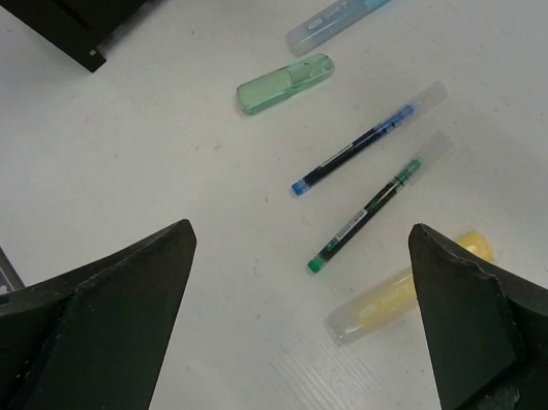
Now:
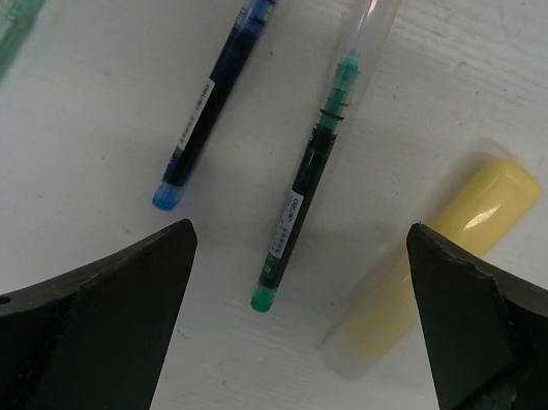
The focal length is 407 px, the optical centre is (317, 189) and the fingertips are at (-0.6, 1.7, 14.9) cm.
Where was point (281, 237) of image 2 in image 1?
[345, 229]
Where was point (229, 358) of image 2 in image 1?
[271, 299]
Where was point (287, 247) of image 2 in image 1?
[346, 236]
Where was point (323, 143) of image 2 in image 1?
[389, 191]
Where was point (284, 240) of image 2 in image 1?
[346, 231]
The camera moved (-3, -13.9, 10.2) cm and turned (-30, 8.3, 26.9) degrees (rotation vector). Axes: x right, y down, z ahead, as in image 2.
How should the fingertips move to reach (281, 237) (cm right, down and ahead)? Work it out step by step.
Match in image 1: (345, 229)
Lens distortion: small
Without the rotation = (345, 229) rotated by (30, -8.3, -26.9) degrees = (250, 8)
Disparity in y = 8 − 237 = -229 px
Pixels from centre = 8 − 189 = -181 px
Depth = (focal length × move down − pixels from centre × move ahead) ÷ disparity = (407 × (-13.9) − (-181) × 10.2) ÷ (-229) = (-5657.3 − (-1846.2)) ÷ (-229) = -3811.1 ÷ (-229) = 16.6 cm
Right of the camera = (x − centre x) × depth ÷ focal length = (281 − 317) × 16.6 ÷ 407 = -1.5 cm
Down from the camera = (y − centre y) × depth ÷ focal length = (237 − 189) × 16.6 ÷ 407 = 2.0 cm
From the fingertips = (right, down, depth) − fingertips = (-1.5, 2.0, 16.6) − (-0.6, 1.7, 14.9) = (-0.9, 0.3, 1.7) cm
Would closing now pinch that exact spot? maybe
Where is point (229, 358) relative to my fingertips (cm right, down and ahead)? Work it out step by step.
Match in image 1: (271, 299)
Lens distortion: small
Without the rotation = (271, 299) rotated by (30, -8.3, -26.9) degrees = (217, 112)
Disparity in y = 112 − 358 = -246 px
Pixels from centre = 112 − 189 = -77 px
Depth = (focal length × move down − pixels from centre × move ahead) ÷ disparity = (407 × (-13.9) − (-77) × 10.2) ÷ (-246) = (-5657.3 − (-785.4)) ÷ (-246) = -4871.9 ÷ (-246) = 19.8 cm
Right of the camera ≈ -4.4 cm
Down from the camera ≈ 8.4 cm
From the fingertips = (right, down, depth) − fingertips = (-4.4, 8.4, 19.8) − (-0.6, 1.7, 14.9) = (-3.8, 6.7, 4.9) cm
Would closing now pinch that exact spot? no
